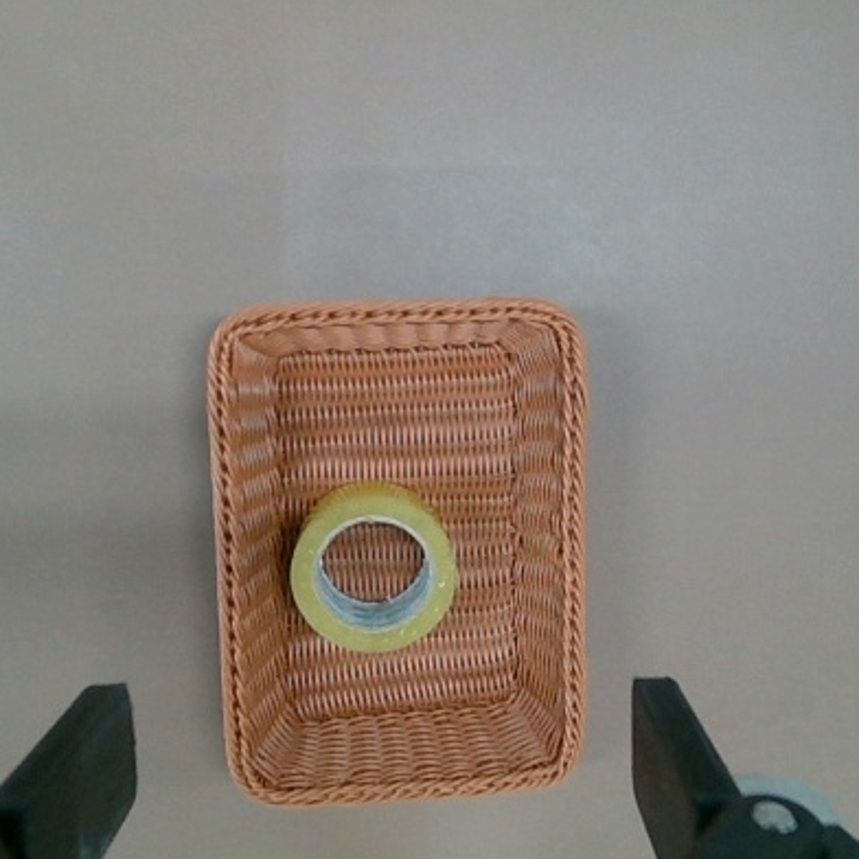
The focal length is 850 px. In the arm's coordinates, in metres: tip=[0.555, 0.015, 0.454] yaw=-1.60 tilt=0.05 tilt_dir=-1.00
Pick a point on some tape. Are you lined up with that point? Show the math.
Tape: at (382, 625)
Where the gripper would land: (392, 415)
Gap right in the image ~ -0.009 m
Gap up in the image ~ -0.144 m
Image right, in the arm's axes = (cos(yaw), sin(yaw)) = (cos(-1.60), sin(-1.60)) = (-0.029, -1.000)
Image up, in the arm's axes = (-sin(yaw), cos(yaw)) = (1.000, -0.029)
Move = gap right * image right + gap up * image up = -0.009 * (-0.029, -1.000) + (-0.144) * (1.000, -0.029) = (-0.144, 0.013) m
Target = tip + move = (0.555, 0.015) + (-0.144, 0.013) = (0.411, 0.028) m
Length of the move = sqrt((-0.144)**2 + 0.013**2) = 0.145 m
Lined up (within 0.02 m)? 0.145 >= 0.02, so no
